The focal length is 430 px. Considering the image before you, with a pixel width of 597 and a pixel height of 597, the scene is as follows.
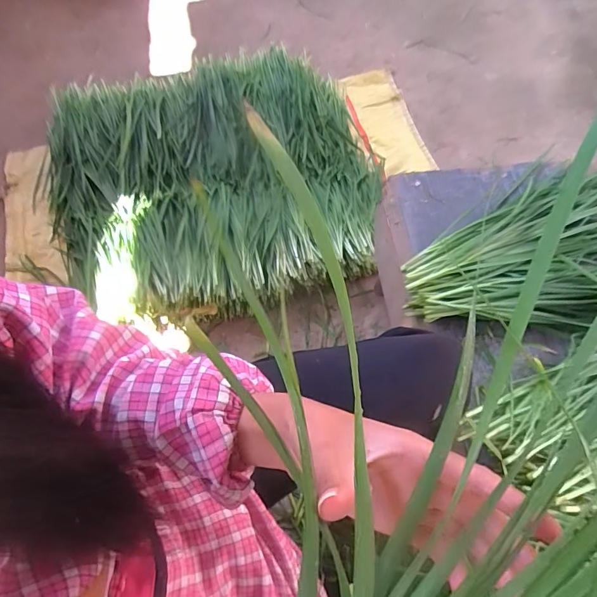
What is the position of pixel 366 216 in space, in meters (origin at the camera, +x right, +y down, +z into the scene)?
(0.160, -0.193, 1.013)

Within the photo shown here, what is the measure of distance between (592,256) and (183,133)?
0.915 metres

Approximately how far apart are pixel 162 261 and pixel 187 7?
1.159m

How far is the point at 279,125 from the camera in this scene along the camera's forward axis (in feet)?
3.552

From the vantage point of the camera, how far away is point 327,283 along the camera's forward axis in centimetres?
92.7

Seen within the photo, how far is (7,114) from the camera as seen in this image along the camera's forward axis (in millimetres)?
1353

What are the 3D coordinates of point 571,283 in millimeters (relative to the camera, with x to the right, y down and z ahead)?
(377, -21, 594)

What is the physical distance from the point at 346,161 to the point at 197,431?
991mm

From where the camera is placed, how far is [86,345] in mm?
294

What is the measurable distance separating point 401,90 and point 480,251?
917mm

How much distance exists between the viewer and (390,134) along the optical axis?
1.210m

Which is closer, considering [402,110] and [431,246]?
[431,246]

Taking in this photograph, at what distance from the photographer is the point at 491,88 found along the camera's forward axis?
130.7 centimetres

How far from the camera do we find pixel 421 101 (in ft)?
4.210

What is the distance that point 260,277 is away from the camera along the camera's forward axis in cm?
86.8

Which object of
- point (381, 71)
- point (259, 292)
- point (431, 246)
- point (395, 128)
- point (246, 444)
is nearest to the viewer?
point (246, 444)

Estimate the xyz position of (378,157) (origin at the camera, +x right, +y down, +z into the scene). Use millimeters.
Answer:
(214, -377, 1152)

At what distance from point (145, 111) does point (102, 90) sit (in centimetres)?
15.5

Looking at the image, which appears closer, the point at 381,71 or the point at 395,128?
the point at 395,128

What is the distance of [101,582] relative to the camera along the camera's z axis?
25.5cm

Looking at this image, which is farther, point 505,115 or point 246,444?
point 505,115

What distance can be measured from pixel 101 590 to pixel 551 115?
56.77 inches

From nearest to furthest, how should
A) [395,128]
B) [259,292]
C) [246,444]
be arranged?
1. [246,444]
2. [259,292]
3. [395,128]
